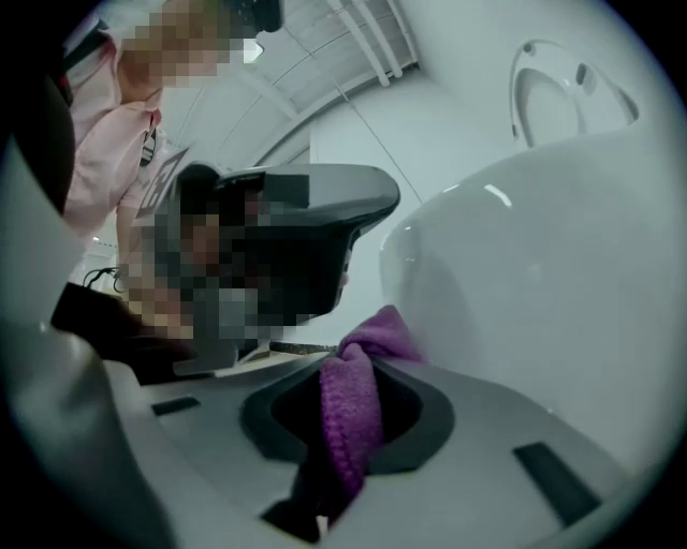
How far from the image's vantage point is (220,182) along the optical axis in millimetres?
81

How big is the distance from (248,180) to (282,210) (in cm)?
3.4

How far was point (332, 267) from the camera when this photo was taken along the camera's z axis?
0.393 ft

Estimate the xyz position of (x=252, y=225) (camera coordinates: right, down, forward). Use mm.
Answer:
(-62, -30, 93)

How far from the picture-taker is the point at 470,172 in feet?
2.458

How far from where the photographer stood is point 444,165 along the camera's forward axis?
0.836 metres

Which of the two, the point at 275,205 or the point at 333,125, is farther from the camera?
the point at 333,125

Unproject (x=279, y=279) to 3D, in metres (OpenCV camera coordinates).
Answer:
(-0.049, 0.006, 0.111)

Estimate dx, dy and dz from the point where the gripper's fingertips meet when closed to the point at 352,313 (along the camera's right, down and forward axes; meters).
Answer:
(0.034, 0.226, 0.942)

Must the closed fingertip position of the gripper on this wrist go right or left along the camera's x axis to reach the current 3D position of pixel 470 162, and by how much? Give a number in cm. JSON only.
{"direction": "right", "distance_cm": 76.7}

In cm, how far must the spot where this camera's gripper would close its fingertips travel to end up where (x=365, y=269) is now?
94.7

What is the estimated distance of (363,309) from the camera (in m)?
1.015

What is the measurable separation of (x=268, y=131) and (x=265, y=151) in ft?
1.047

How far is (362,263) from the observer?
3.480ft

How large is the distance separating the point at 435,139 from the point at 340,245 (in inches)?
53.17

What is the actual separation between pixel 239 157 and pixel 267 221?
3.362 metres

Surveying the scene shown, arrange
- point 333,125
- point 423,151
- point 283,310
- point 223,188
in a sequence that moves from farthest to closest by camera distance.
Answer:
point 333,125
point 423,151
point 283,310
point 223,188

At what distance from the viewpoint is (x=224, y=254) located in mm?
94

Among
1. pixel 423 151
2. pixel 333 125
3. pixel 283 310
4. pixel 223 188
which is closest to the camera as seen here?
pixel 223 188

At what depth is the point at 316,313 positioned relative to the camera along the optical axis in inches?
5.15

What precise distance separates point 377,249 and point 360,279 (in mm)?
225

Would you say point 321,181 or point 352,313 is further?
point 352,313

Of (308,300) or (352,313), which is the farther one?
(352,313)

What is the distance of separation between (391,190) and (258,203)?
0.292ft

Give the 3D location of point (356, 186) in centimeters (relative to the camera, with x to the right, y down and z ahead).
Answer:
(0.5, -5.6, 9.9)

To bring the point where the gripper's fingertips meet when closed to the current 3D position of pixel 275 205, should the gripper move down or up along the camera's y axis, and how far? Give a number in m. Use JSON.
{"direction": "up", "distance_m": 0.093}

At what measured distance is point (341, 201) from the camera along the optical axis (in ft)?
0.317
